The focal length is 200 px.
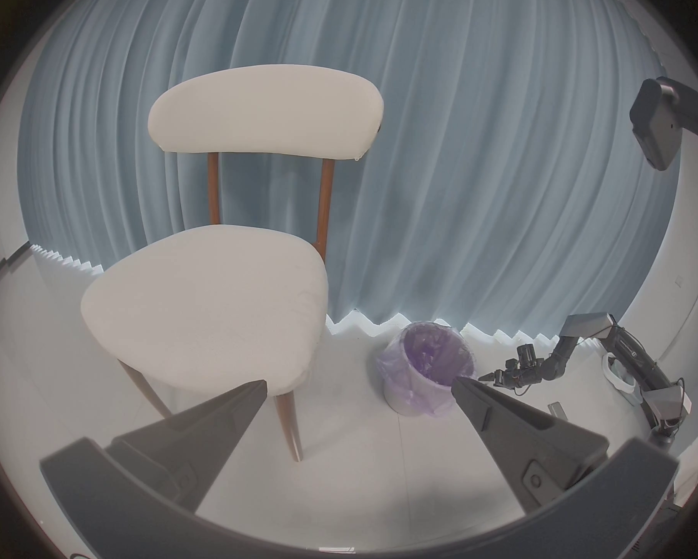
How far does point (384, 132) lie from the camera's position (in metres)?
0.49

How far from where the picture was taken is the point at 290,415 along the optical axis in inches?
11.51

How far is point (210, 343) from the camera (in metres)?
0.18

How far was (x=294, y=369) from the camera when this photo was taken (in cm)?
22.0

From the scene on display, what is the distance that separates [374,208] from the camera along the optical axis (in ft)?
2.01

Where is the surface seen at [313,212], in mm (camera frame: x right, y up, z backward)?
(-113, 213, -622)

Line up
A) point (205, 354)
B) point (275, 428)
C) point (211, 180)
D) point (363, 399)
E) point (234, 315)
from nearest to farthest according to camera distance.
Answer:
point (205, 354), point (234, 315), point (211, 180), point (275, 428), point (363, 399)

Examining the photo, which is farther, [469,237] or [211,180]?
[469,237]

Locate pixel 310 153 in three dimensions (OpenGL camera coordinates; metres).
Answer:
(-0.078, 0.251, -0.357)

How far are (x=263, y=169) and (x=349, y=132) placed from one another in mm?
375

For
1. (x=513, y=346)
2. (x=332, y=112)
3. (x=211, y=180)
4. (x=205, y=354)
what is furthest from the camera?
(x=513, y=346)

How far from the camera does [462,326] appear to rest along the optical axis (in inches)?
36.57

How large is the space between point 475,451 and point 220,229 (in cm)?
101.2

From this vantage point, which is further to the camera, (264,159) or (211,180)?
(264,159)

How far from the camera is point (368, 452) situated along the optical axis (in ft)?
1.58

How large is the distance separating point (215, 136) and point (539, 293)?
1.38 metres

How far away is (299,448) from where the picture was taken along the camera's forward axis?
1.299 feet

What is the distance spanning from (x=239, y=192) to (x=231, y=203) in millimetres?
39

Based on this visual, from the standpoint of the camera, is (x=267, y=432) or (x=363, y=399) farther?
(x=363, y=399)

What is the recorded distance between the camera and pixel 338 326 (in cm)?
89.0

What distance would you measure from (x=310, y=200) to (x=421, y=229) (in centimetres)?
38.2

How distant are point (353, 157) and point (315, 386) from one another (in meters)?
0.69

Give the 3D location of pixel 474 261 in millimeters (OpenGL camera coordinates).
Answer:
(517, 78, -739)
